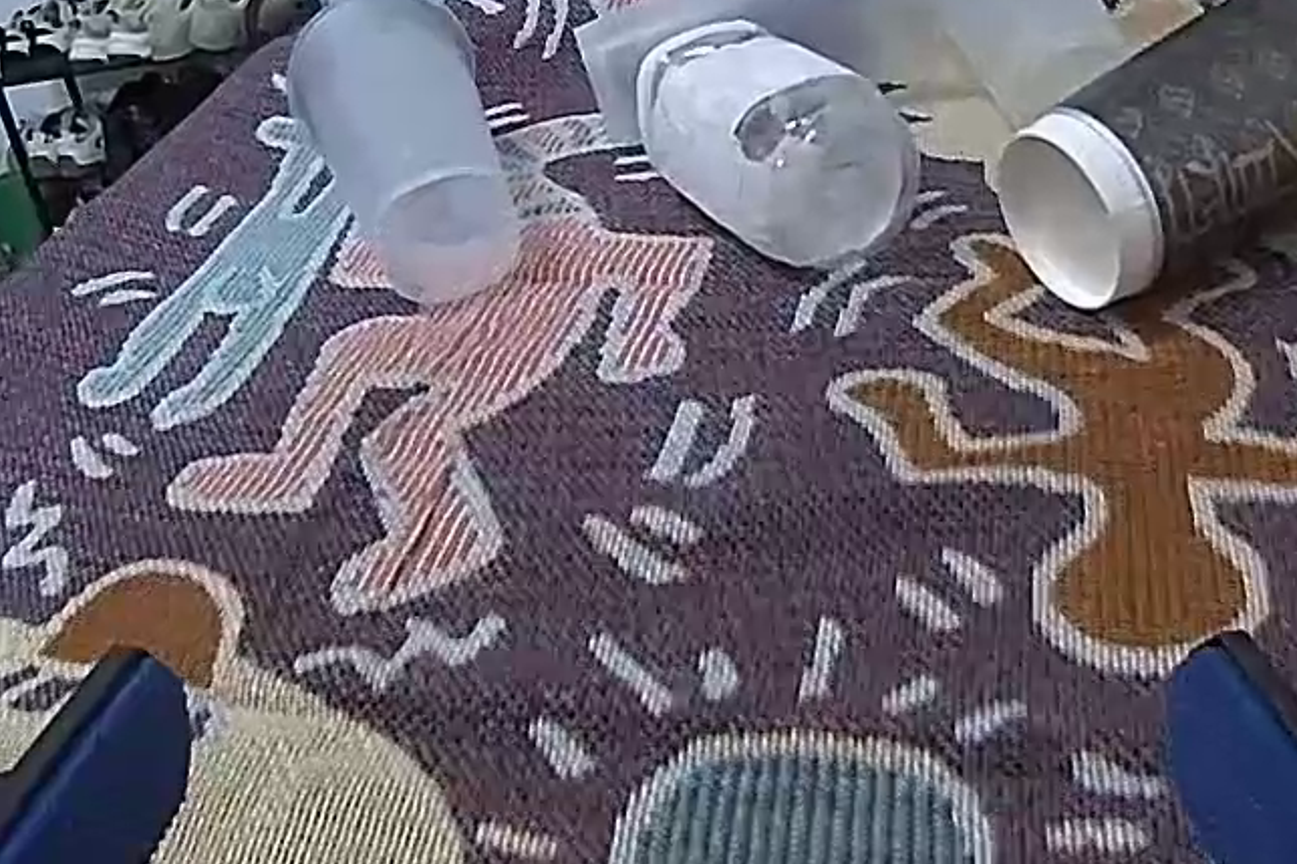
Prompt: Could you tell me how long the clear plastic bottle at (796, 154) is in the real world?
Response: 11.3 cm

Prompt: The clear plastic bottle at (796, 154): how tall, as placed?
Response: 6.3 cm

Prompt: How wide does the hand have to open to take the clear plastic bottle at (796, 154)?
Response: 6.8 cm

